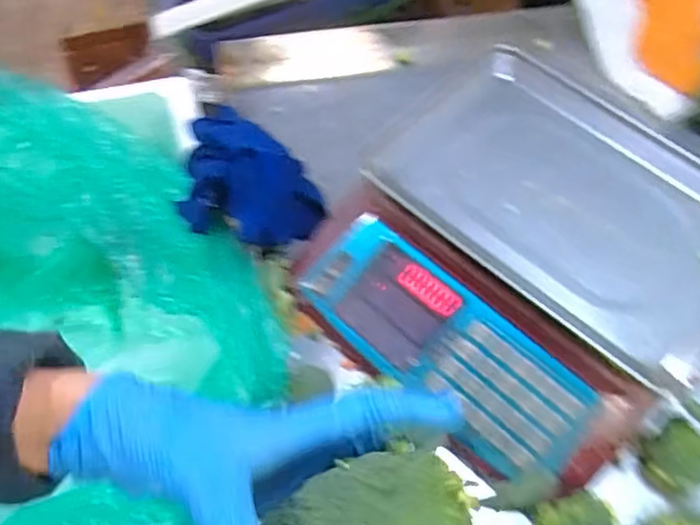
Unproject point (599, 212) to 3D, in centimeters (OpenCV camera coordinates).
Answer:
(22.6, -4.6, 62.2)

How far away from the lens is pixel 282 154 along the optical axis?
2.194 feet

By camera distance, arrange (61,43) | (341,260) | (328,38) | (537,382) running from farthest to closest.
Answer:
(61,43) → (328,38) → (341,260) → (537,382)

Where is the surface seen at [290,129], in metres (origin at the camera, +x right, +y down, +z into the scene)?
(-0.075, -0.165, 0.802)

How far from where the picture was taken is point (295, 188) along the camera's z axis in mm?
684

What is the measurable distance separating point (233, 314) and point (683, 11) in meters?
0.82

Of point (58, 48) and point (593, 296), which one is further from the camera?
point (58, 48)

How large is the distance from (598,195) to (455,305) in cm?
17.3

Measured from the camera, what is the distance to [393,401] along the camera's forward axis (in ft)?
1.08

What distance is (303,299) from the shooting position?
63.0cm

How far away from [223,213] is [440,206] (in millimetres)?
219

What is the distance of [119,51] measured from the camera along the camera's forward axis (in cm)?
179.1

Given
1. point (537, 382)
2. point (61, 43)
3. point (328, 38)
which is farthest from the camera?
point (61, 43)

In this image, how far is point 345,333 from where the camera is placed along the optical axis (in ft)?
2.08

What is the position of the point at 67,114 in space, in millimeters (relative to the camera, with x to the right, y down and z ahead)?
(-329, -173, 726)

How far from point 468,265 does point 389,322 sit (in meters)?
0.09

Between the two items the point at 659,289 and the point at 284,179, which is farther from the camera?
the point at 284,179

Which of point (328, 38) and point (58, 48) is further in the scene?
point (58, 48)

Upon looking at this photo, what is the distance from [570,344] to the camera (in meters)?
0.57

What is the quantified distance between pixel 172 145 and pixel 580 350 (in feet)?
1.53

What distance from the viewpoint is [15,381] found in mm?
297

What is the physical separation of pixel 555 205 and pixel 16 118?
59.6 centimetres

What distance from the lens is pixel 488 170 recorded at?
24.81 inches
